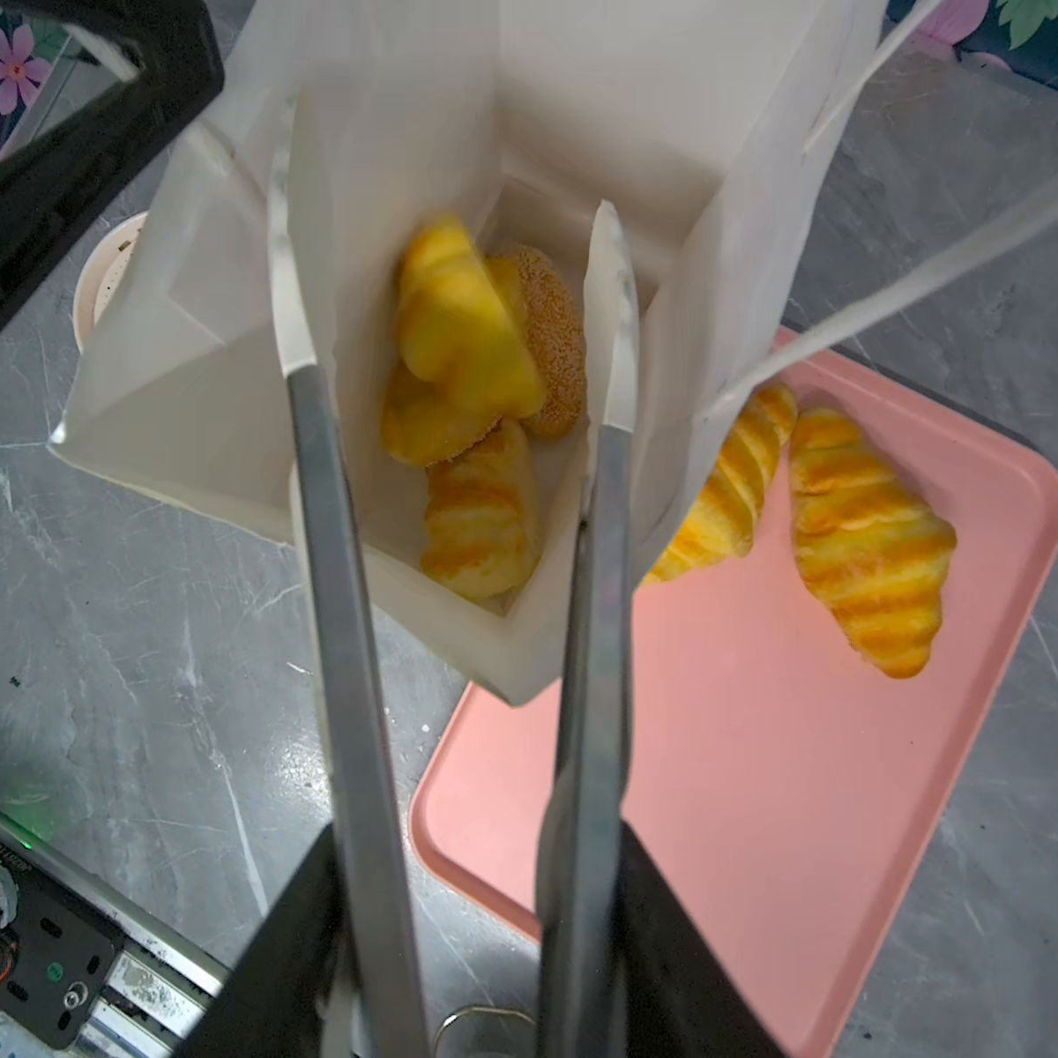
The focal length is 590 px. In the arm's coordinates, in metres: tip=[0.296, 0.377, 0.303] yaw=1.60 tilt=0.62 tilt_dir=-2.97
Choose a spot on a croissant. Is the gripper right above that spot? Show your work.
Croissant: at (480, 512)
Spot straight below the gripper: (466, 850)
Gap right in the image: about -0.013 m, after correcting for the viewing angle (in raw pixels, the point is right of the landing spot)
Gap up in the image: about 0.079 m
Image right, in the arm's axes = (cos(yaw), sin(yaw)) = (cos(1.60), sin(1.60)) = (-0.029, 1.000)
Image up, in the arm's axes = (-sin(yaw), cos(yaw)) = (-1.000, -0.029)
Move = gap right * image right + gap up * image up = -0.013 * (-0.029, 1.000) + 0.079 * (-1.000, -0.029) = (-0.079, -0.015) m
Goal = tip + move = (0.296, 0.377) + (-0.079, -0.015) = (0.217, 0.362) m
Distance to move = sqrt((-0.079)^2 + (-0.015)^2) = 0.080 m
Lined up (within 0.02 m)? 0.080 >= 0.02, so no
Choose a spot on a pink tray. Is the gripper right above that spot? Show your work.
Pink tray: at (778, 778)
Spot straight below the gripper: (466, 850)
Gap right in the image: about 0.156 m
Gap up in the image: about -0.063 m, after correcting for the viewing angle (in raw pixels, the point is above the landing spot)
Image right, in the arm's axes = (cos(yaw), sin(yaw)) = (cos(1.60), sin(1.60)) = (-0.029, 1.000)
Image up, in the arm's axes = (-sin(yaw), cos(yaw)) = (-1.000, -0.029)
Move = gap right * image right + gap up * image up = 0.156 * (-0.029, 1.000) + (-0.063) * (-1.000, -0.029) = (0.058, 0.158) m
Goal = tip + move = (0.296, 0.377) + (0.058, 0.158) = (0.354, 0.535) m
Distance to move = sqrt(0.058^2 + 0.158^2) = 0.168 m
Lined up (within 0.02 m)? 0.168 >= 0.02, so no
